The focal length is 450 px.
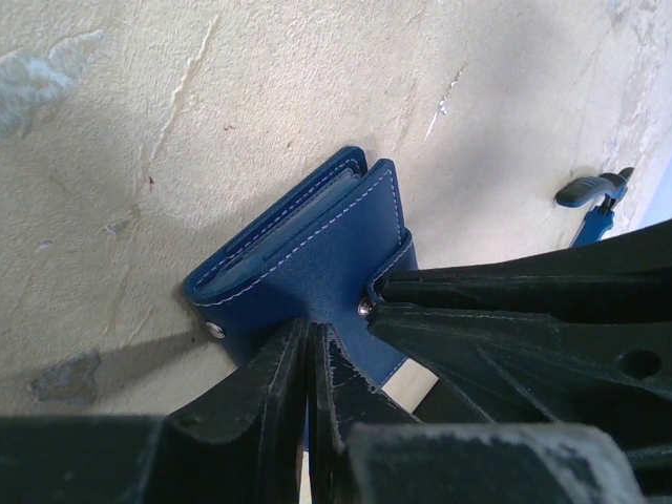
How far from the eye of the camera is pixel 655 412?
127mm

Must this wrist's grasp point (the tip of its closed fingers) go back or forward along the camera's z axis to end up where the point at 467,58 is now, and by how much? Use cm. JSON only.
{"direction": "forward", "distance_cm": 3.4}

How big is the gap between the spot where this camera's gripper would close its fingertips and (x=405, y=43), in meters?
0.101

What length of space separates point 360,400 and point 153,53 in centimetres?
8.4

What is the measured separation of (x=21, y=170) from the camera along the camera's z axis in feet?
0.289

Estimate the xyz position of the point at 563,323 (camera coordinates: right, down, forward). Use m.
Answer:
(0.066, 0.021, 0.131)

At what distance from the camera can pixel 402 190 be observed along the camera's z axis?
0.613ft

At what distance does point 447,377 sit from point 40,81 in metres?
0.146

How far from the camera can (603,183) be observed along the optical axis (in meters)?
0.351

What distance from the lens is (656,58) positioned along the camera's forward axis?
1.255 feet

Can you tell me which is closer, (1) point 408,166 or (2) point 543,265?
(2) point 543,265

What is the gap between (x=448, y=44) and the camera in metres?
0.170

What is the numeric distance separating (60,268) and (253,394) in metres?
0.054

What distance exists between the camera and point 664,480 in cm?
13.6

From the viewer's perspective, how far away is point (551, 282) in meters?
0.142

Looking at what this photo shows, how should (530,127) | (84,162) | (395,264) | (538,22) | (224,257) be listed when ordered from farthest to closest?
(530,127) > (538,22) > (395,264) > (224,257) > (84,162)

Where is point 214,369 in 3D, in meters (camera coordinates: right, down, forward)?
(-0.040, 0.039, 0.150)

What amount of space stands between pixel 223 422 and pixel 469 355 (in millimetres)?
102

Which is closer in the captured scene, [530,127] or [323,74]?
[323,74]

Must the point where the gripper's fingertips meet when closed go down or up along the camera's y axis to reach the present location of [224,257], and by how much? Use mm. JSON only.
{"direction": "up", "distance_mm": 23}

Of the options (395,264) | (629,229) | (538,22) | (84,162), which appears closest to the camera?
(84,162)

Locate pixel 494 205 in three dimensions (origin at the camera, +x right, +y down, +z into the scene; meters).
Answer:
(0.091, -0.027, 0.261)

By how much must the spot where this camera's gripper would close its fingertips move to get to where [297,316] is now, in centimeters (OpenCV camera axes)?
(-0.4, -0.4, -0.2)

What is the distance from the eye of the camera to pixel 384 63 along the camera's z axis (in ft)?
0.492

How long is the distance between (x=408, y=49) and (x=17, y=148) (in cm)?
12.2

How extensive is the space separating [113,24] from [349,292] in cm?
10.5
